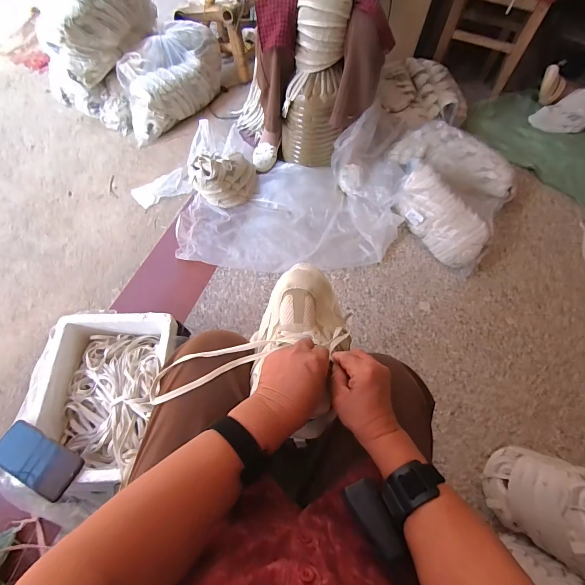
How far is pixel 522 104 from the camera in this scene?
4.637 ft

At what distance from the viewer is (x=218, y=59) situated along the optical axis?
4.549ft

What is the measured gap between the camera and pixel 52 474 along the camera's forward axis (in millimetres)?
675

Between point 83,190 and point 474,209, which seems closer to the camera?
point 474,209

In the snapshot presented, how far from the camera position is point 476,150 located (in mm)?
1115

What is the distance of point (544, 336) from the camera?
96.0cm

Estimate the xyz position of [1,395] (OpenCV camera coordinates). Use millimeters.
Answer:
(-745, 263, 861)

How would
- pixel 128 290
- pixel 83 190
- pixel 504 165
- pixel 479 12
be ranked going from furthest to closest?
pixel 479 12
pixel 83 190
pixel 504 165
pixel 128 290

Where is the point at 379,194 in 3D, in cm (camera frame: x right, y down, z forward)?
(29.1, -32.7, 112.2)

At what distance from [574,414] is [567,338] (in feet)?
0.706

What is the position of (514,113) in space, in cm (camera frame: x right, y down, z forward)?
(93.4, -75.2, 141.6)

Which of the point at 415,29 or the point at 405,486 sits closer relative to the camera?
the point at 405,486

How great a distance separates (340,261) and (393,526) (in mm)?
817

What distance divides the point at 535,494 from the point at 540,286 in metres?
0.654

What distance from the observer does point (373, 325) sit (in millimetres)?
962

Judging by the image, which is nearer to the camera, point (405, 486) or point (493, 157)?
point (405, 486)

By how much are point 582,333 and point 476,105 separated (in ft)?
3.161

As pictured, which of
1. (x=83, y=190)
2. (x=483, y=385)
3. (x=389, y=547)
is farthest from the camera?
(x=83, y=190)

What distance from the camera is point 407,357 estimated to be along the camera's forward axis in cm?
92.0

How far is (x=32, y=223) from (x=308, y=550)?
4.412 ft

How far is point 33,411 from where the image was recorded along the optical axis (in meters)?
0.686

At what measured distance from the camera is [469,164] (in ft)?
3.721

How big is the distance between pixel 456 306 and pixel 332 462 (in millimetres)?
742
